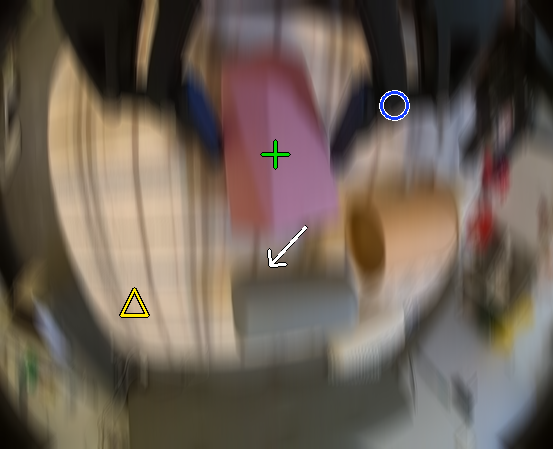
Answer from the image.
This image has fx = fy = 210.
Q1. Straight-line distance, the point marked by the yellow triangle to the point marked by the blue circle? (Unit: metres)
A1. 0.261

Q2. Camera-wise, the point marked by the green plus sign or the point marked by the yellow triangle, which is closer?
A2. point marked by the green plus sign

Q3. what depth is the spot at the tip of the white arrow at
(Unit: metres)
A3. 0.196

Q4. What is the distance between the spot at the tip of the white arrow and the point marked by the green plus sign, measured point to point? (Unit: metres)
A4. 0.126

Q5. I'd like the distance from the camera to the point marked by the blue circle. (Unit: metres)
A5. 0.061

